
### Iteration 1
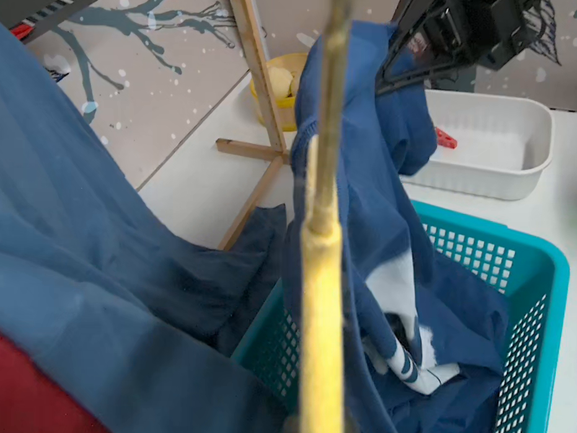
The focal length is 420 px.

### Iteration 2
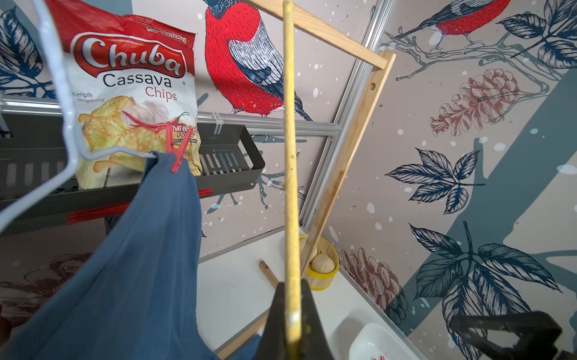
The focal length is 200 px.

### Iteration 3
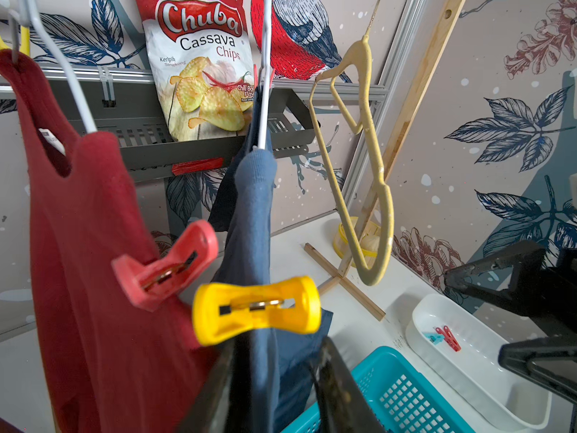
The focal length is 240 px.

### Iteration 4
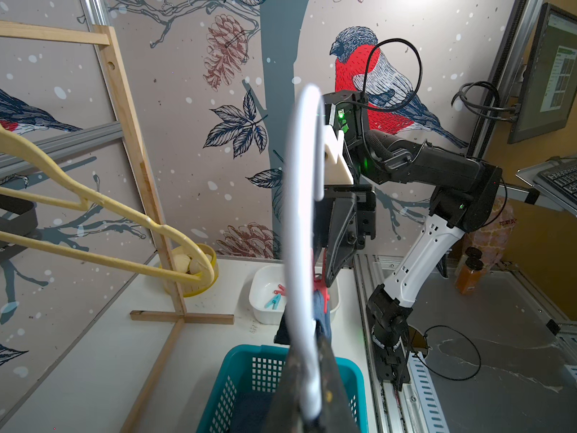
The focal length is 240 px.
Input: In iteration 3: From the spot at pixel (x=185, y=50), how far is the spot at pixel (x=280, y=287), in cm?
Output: Best guess: 39.4 centimeters.
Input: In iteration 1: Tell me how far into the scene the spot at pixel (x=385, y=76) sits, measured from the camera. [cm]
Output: I'd say 30.0 centimeters.
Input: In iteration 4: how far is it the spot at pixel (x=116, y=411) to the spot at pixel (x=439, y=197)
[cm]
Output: Looks like 75.1 centimeters.
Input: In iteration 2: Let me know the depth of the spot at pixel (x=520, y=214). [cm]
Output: The camera is 44.1 centimeters from the spot at pixel (x=520, y=214).
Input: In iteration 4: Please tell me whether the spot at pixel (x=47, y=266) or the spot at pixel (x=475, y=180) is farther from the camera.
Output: The spot at pixel (x=47, y=266) is further.
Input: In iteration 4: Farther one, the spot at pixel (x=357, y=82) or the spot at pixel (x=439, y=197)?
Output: The spot at pixel (x=357, y=82), by depth.
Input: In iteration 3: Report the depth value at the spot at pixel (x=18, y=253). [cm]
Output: Roughly 40.1 centimeters from the viewpoint.
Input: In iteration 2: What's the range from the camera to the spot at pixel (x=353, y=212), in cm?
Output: Roughly 74.7 centimeters.
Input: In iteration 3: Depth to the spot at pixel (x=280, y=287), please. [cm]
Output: It's roughly 7.3 centimeters from the lens.
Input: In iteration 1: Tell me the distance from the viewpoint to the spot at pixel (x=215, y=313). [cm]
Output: About 53.0 centimeters.
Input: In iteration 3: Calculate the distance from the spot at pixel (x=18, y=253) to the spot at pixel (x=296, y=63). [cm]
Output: Approximately 65.4 centimeters.
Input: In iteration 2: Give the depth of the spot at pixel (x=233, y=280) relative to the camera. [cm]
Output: It's roughly 59.3 centimeters from the lens.
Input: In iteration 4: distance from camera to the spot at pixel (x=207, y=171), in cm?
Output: About 81.0 centimeters from the camera.
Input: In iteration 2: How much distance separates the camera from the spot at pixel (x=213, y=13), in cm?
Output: 37.3 centimeters or so.
